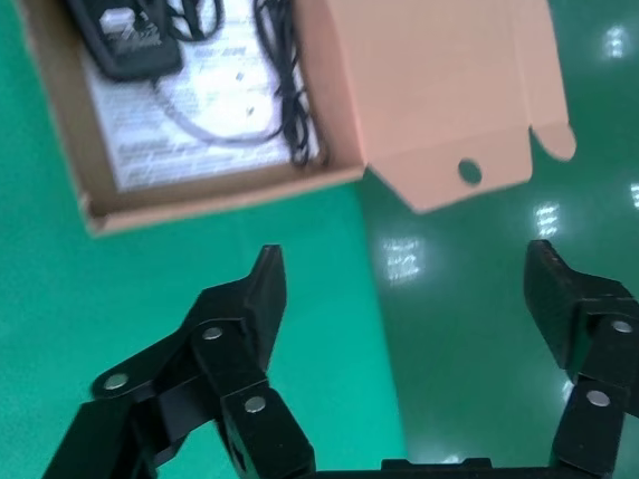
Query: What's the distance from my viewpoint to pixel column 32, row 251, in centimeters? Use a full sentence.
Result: Pixel column 32, row 251 is at a depth of 30.1cm.
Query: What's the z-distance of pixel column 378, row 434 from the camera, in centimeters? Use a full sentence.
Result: Pixel column 378, row 434 appears at a camera distance of 41.0cm.
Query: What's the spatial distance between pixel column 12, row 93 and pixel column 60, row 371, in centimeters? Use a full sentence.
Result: The direct distance between pixel column 12, row 93 and pixel column 60, row 371 works out to 16.4cm.
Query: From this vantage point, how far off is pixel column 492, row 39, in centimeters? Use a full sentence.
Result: Pixel column 492, row 39 is at a depth of 41.7cm.
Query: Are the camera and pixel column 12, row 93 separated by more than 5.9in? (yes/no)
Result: Yes
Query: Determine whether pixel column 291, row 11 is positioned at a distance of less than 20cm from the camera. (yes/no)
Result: No
